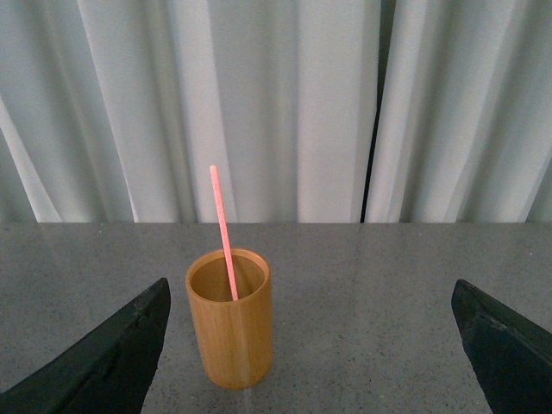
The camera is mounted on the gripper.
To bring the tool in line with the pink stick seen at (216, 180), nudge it left.
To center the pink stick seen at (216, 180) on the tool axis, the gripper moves 7.0 cm to the left and 7.8 cm down.
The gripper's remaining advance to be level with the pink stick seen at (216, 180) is 24.2 cm.
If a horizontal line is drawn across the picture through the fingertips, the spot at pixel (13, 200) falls above it.
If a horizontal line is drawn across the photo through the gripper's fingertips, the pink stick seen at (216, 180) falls above it.
